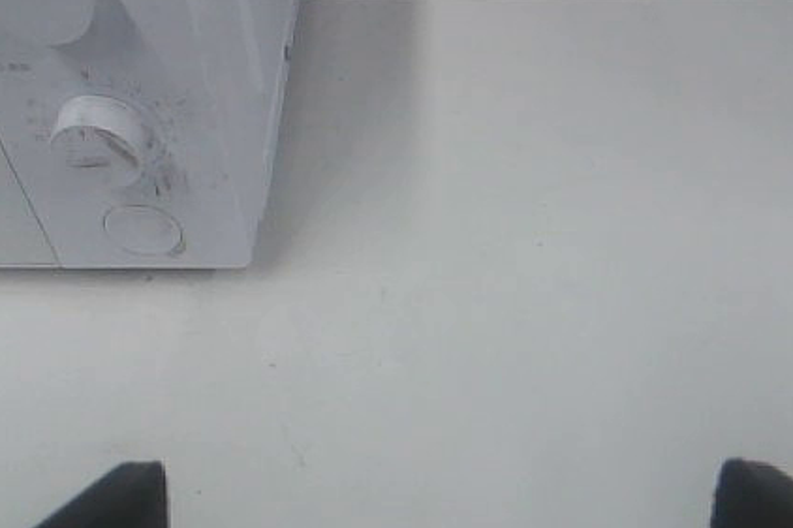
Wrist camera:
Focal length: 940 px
Which is nearer in depth, the small round button @ column 138, row 228 or the microwave? Answer: the microwave
How wide is the small round button @ column 138, row 228 from the gripper's point of view? Answer: 3.5 centimetres
